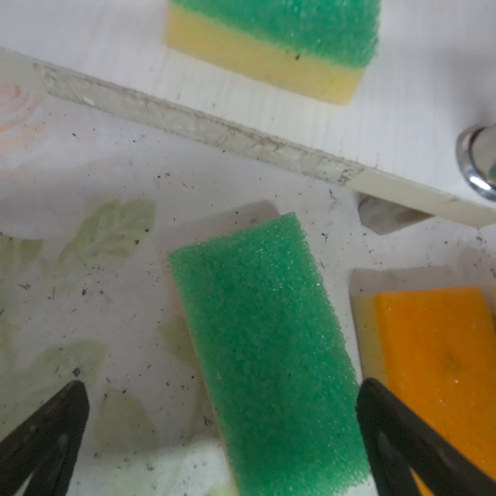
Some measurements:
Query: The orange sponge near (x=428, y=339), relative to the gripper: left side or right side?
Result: right
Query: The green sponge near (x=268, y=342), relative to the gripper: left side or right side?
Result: right
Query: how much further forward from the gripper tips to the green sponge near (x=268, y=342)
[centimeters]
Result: approximately 3.1 cm
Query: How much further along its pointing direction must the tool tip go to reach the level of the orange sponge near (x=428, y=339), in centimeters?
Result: approximately 4.1 cm
